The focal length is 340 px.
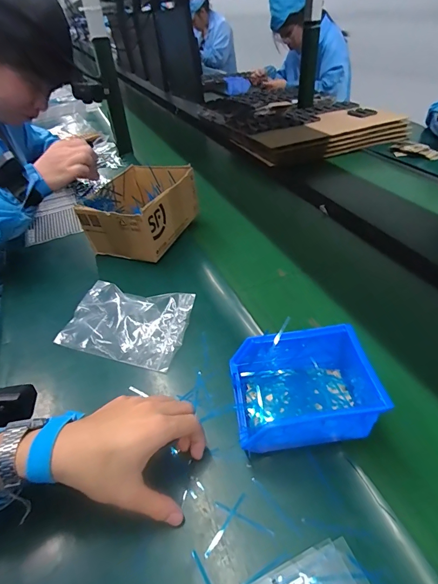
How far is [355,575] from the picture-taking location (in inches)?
10.73

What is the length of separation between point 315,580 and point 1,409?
317mm

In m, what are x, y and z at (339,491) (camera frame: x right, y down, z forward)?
(0.114, 0.188, 0.319)

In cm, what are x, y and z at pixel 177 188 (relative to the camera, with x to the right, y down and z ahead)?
(-7.7, -19.6, 65.0)

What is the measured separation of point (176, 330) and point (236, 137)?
852mm

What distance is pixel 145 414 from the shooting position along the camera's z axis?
1.044 feet

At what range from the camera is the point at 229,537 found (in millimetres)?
303

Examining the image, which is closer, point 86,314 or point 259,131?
point 86,314

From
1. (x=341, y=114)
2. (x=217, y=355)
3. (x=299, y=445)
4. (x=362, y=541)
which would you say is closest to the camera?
(x=362, y=541)

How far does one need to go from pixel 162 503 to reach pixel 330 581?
0.150 metres

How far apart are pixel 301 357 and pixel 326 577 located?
0.198m

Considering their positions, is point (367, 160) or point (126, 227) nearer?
point (126, 227)

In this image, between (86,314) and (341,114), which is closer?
(86,314)

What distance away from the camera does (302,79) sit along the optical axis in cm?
124.1

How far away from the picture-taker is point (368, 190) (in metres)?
0.986

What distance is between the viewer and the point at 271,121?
1116mm

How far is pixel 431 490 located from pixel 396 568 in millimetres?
111

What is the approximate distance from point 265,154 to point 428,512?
35.05 inches

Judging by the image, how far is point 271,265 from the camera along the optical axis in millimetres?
596

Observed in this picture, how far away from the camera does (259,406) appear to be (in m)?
0.374

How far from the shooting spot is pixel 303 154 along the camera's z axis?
3.211 feet

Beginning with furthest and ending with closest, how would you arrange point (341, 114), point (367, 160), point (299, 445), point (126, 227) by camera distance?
point (341, 114), point (367, 160), point (126, 227), point (299, 445)

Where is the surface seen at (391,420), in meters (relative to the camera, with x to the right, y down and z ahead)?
(0.213, 0.158, 0.418)
